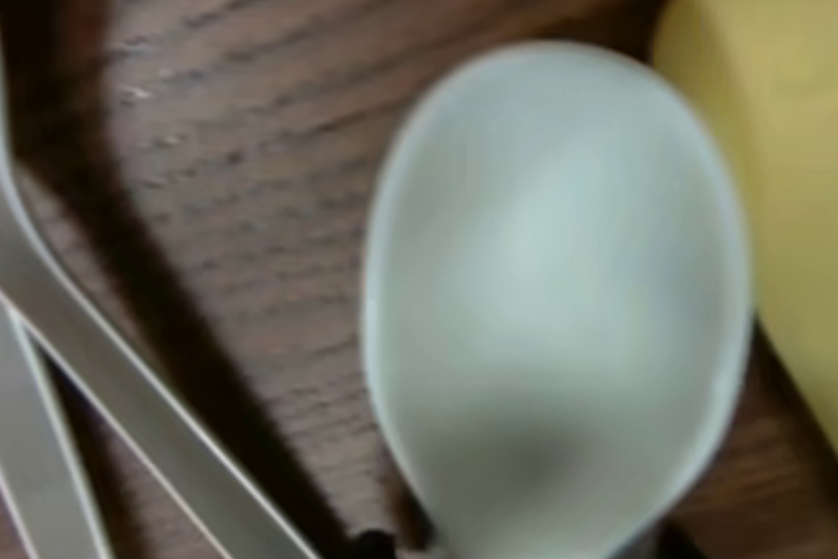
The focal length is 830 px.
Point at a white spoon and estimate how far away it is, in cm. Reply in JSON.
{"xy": [557, 252], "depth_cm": 6.9}
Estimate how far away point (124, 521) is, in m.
0.11
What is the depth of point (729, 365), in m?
0.07
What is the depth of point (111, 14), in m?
0.07
